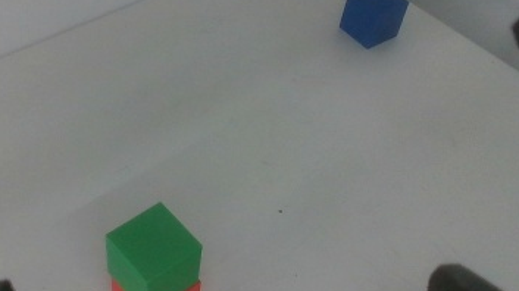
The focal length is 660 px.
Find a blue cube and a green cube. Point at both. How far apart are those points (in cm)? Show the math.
Blue cube: at (375, 6), depth: about 79.6 cm
Green cube: at (153, 249), depth: about 47.0 cm
Gap in the image plane: about 34.0 cm
Depth gap = 79.6 - 47.0 = 32.6 cm
Distance = sqrt(gap in the image plane^2 + depth gap^2) = sqrt(34.0^2 + 32.6^2) = 47.1 cm
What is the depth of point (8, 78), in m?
0.756
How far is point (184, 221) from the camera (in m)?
0.645
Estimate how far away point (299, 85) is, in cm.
77.8
